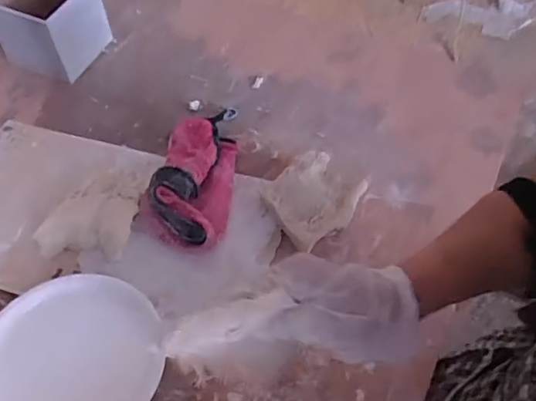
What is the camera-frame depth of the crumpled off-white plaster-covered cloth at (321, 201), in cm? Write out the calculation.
Opposite edges: (365, 177), (297, 249)
True size across the line of sight ≈ 11.6 cm
Size in the image = √((365 - 297)² + (249 - 177)²) = 99 px
Focal length ≈ 550 px
Depth = focal length · true size / size in the image = 550 · 11.6 / 99 = 64.4 cm
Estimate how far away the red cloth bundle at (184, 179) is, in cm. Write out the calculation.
Opposite edges: (225, 109), (181, 248)
True size across the line of sight ≈ 17.9 cm
Size in the image = √((225 - 181)² + (248 - 109)²) = 146 px
Depth = focal length · true size / size in the image = 550 · 17.9 / 146 = 67.4 cm
